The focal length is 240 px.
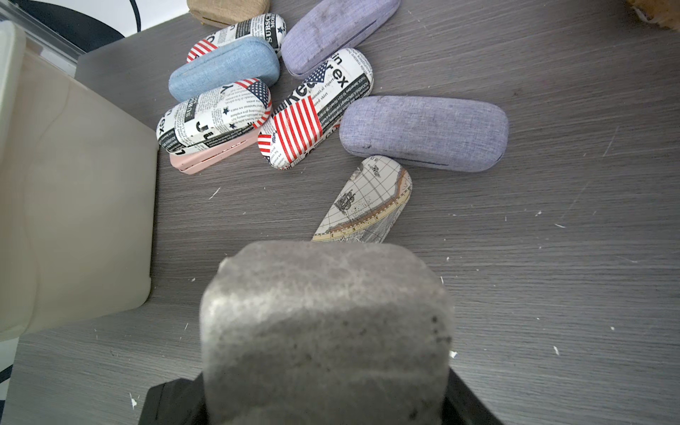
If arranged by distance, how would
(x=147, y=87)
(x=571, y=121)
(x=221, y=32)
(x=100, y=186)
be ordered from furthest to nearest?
(x=147, y=87), (x=221, y=32), (x=100, y=186), (x=571, y=121)

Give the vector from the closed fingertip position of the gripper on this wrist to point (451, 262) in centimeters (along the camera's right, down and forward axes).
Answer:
(12.0, -0.7, 13.6)

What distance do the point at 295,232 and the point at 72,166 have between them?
264 millimetres

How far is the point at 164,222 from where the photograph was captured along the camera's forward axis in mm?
369

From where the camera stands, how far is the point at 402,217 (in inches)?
9.97

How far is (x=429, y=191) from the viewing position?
0.249 metres

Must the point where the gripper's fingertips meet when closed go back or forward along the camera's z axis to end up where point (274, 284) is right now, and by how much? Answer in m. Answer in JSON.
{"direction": "back", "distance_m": 0.036}

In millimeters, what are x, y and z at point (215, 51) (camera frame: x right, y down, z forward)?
(-141, -192, 301)

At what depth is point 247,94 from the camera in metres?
0.266

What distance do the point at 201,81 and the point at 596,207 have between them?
435mm

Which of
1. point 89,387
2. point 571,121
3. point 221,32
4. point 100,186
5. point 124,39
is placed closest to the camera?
point 571,121

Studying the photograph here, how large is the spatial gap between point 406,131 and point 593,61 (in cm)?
18.2

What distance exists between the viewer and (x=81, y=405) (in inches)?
14.30

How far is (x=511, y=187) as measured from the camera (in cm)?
22.6

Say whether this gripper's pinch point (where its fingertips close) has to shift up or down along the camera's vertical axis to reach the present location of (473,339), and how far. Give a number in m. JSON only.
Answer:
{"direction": "down", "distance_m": 0.055}

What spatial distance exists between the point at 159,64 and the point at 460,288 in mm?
586

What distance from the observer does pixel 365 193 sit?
23.4 centimetres

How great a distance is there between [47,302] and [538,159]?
0.503 m

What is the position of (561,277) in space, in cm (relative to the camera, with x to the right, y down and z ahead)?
(20.0, 5.0, 20.3)

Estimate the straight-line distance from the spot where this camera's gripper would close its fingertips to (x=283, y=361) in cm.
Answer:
4.3

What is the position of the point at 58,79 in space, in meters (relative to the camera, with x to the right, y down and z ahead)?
(-0.302, -0.141, 0.266)

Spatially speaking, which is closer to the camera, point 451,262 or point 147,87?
point 451,262

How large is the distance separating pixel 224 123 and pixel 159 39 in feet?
1.160

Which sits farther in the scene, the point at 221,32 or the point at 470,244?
the point at 221,32

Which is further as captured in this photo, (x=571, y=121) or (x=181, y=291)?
(x=181, y=291)

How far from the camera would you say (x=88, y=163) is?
28.8 centimetres

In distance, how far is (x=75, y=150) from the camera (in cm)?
27.6
